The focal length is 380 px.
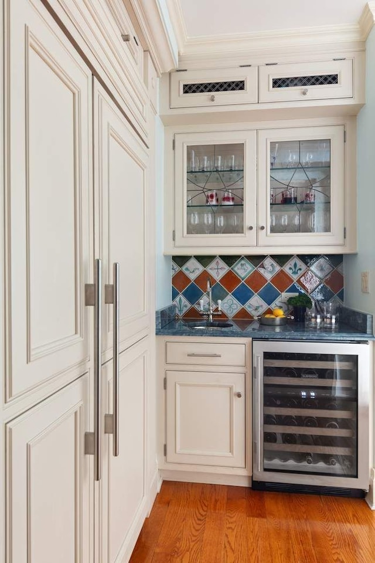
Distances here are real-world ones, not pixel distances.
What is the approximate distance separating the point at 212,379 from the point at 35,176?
1.63 meters

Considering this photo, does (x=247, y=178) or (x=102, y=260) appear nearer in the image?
(x=102, y=260)

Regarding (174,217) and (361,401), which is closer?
(361,401)

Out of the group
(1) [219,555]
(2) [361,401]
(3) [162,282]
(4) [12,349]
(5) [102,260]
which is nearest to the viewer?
(4) [12,349]

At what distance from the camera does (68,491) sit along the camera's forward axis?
1034mm

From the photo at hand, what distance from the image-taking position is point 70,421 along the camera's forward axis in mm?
1051

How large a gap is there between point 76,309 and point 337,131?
2087 millimetres

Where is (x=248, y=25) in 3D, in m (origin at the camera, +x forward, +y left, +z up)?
(2.16, -0.34, 1.45)

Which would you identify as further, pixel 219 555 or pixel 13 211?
pixel 219 555

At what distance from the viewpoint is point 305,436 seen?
2141 millimetres

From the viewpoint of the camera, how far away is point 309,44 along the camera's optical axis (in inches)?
87.8

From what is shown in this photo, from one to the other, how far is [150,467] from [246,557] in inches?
23.8

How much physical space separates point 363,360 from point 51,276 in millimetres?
1764

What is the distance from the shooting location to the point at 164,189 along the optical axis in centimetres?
254

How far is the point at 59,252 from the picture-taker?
0.98 metres

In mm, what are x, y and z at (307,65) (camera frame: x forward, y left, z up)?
(2262, -716, 1283)

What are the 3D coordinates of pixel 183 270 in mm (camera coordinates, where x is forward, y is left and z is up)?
(2820, 28, 85)

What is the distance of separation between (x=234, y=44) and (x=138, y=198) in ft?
4.14

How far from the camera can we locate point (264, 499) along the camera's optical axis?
2082 millimetres

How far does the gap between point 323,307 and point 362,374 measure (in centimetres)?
58

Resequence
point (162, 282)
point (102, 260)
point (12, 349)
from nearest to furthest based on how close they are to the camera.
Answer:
point (12, 349), point (102, 260), point (162, 282)

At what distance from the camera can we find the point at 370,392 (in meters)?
2.05

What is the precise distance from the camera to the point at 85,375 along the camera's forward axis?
45.4 inches
